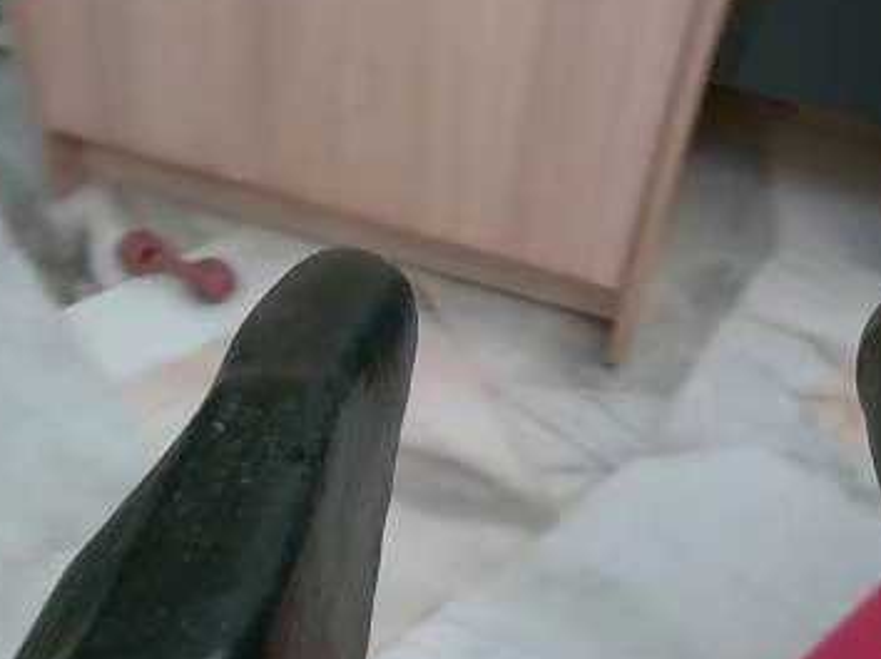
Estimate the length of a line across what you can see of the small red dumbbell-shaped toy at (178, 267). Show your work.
Actual size ~ 11.2 cm
Edge pixels: (119, 243), (232, 289)
Apparent size = sqrt((232 - 119)**2 + (289 - 243)**2) = 122 px
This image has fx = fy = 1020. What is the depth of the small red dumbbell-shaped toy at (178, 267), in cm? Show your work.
Depth = focal length * actual size / apparent size = 1020 * 11.2 / 122 = 93.6 cm
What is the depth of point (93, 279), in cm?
88.4
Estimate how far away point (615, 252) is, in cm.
83.8
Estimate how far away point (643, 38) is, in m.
0.716
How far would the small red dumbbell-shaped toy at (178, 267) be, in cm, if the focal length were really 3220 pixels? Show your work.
Depth = focal length * actual size / apparent size = 3220 * 11.2 / 122 = 295.6 cm
